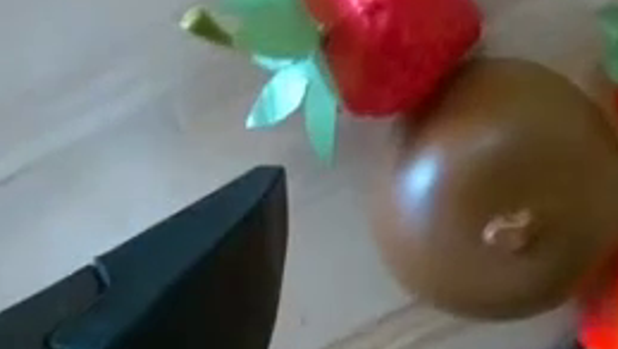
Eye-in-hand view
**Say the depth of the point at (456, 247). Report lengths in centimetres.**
13.2

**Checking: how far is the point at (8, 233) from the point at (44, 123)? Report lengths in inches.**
1.0

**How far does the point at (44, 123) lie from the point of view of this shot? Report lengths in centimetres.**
16.3

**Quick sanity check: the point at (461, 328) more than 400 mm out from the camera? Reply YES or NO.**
NO

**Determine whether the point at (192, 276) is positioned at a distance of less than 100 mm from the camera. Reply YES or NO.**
YES

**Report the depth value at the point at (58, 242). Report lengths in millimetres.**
169

